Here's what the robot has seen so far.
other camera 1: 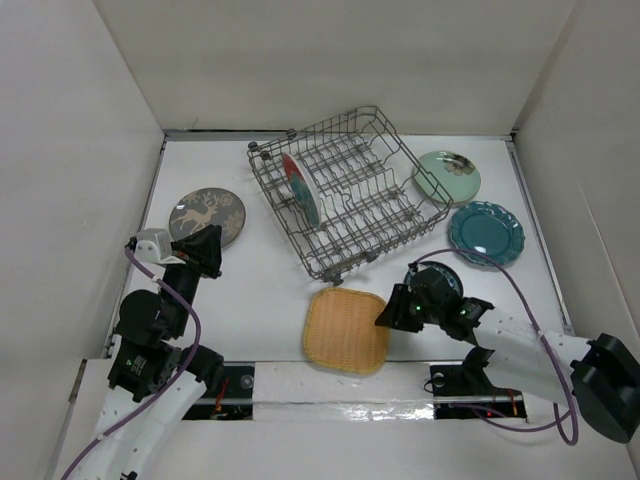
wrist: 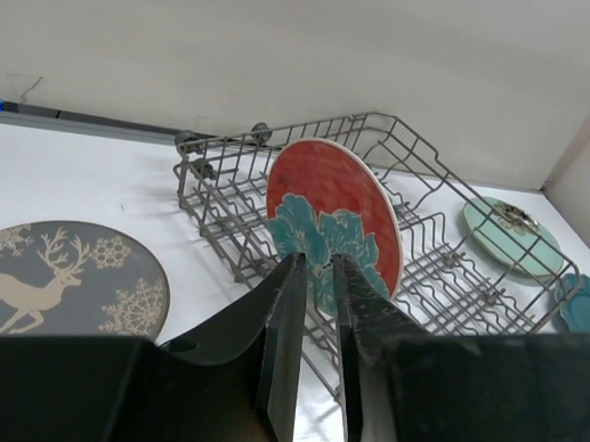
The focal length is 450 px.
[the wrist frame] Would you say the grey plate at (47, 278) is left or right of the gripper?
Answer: left
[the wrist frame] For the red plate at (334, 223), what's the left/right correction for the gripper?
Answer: 6mm right
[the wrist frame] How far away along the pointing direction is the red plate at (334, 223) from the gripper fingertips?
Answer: approximately 209mm
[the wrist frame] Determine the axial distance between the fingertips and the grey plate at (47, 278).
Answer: approximately 151mm
